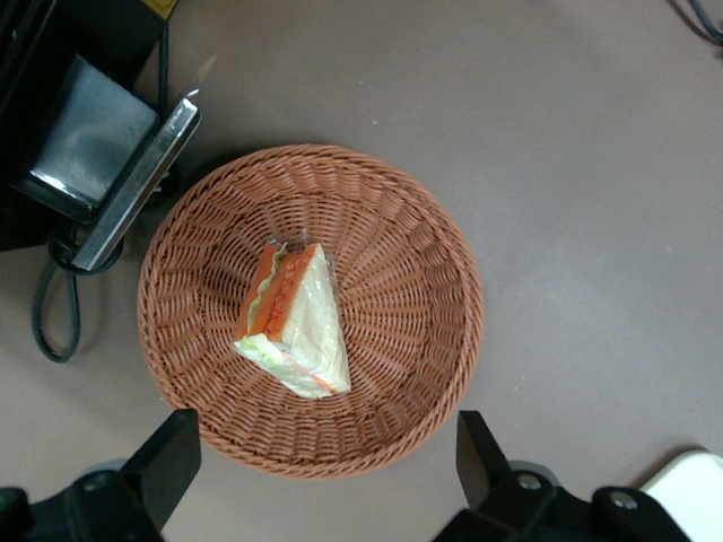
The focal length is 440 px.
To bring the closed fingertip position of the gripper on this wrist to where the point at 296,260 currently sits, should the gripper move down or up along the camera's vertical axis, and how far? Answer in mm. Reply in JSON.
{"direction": "up", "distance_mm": 66}

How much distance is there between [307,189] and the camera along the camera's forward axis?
38.5 cm

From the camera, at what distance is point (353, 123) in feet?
1.284

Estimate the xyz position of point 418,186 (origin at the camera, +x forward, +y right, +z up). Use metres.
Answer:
(0.346, 0.043, 0.071)

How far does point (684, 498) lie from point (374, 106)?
508 mm

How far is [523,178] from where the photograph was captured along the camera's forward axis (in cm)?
40.0

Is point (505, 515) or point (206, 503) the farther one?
point (206, 503)

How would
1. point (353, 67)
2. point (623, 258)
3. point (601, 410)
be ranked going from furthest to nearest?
point (601, 410)
point (623, 258)
point (353, 67)

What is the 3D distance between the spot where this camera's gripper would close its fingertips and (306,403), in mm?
278

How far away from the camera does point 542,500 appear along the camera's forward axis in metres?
0.096

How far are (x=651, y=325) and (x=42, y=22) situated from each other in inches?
21.37

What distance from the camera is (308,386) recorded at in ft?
1.248

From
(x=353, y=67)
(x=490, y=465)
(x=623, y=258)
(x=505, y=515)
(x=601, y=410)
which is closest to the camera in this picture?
(x=505, y=515)

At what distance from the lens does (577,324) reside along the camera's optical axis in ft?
1.397

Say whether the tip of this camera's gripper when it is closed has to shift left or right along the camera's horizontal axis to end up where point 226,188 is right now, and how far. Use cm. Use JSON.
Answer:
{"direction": "left", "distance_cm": 10.1}

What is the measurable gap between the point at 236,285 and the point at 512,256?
0.850 feet

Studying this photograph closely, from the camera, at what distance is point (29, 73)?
0.281m

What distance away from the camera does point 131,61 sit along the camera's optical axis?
1.189 feet

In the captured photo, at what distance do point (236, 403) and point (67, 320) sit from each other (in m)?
0.187

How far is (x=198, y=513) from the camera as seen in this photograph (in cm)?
46.7

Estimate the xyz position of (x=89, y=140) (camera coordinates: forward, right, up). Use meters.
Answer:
(0.339, -0.214, 0.106)

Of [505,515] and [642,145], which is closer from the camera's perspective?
[505,515]

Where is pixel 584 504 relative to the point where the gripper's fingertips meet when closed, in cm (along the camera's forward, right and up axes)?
(-6.1, 6.4, -0.1)

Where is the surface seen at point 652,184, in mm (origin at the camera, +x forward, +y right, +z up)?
(401, 265, 85)

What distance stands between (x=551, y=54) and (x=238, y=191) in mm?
296

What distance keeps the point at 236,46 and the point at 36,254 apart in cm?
27.2

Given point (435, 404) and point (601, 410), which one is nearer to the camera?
point (435, 404)
